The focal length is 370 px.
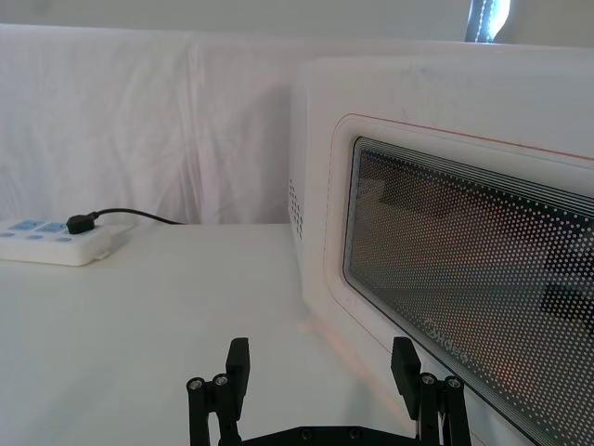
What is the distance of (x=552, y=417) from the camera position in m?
0.171

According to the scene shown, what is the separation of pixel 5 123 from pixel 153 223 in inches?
11.30

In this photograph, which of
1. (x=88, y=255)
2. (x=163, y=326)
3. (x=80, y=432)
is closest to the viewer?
(x=80, y=432)

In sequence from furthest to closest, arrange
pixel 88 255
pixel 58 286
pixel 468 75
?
pixel 88 255 → pixel 58 286 → pixel 468 75

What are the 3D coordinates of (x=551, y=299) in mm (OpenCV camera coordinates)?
(116, 35, 168)

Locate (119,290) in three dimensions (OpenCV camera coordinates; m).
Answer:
(-0.212, 0.079, 0.430)

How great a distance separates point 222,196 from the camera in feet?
2.228

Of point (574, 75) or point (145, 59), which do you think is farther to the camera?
point (145, 59)

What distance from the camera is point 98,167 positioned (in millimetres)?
636

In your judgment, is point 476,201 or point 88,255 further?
point 88,255

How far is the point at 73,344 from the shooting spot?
0.340 m

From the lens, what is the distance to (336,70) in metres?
0.288

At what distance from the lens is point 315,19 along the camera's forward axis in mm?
808

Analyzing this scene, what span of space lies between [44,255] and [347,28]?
737 mm

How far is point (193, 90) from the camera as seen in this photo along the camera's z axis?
1.991 ft

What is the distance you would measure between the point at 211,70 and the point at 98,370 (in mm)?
474

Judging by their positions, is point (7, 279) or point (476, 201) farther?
point (7, 279)

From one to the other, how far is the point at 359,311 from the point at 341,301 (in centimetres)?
2.8

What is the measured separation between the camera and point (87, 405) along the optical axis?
277 mm

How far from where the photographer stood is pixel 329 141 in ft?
1.018

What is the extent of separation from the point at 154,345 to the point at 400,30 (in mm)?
826

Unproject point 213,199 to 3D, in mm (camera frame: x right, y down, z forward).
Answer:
(-159, -44, 679)

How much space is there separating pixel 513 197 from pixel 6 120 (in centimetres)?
74.5
